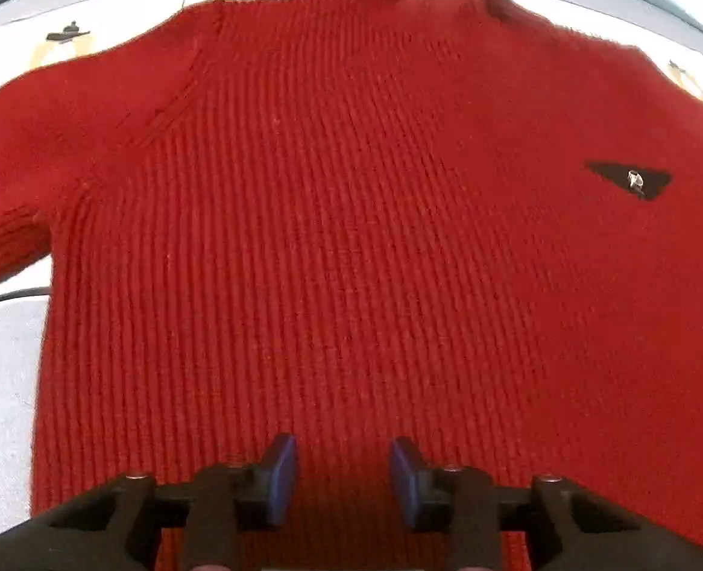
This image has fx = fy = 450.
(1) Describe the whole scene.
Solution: A red ribbed knit sweater is spread out and fills most of the view, with a small dark triangular patch bearing a light emblem on the right side of its chest. Two dark gripper fingers reach in from the bottom edge. Parts of a pale surface show around the garment.
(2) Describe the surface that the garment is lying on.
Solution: It is lying on a pale, whitish surface.
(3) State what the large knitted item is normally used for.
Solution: Wearing to keep warm
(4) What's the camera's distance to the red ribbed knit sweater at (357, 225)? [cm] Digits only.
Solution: 19.2
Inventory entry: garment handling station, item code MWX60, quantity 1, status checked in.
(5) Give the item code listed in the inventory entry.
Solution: MWX60
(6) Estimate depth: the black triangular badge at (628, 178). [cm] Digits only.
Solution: 23.2
